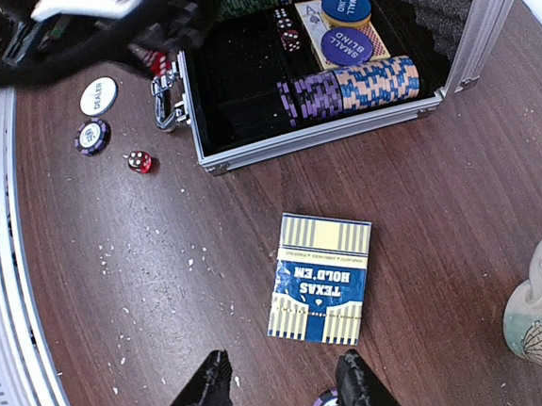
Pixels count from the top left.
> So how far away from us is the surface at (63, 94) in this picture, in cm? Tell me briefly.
From the lens, the surface at (63, 94) is about 31.3 cm away.
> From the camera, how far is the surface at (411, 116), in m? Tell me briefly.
Measured from the camera, the surface at (411, 116) is 0.251 m away.
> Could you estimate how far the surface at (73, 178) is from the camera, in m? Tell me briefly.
The camera sees the surface at (73, 178) at a depth of 0.284 m.
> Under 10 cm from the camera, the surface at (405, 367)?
no
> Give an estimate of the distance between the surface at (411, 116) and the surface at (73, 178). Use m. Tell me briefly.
The surface at (411, 116) and the surface at (73, 178) are 0.330 m apart.
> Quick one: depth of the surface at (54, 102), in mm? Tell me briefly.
In this image, the depth of the surface at (54, 102) is roughly 312 mm.
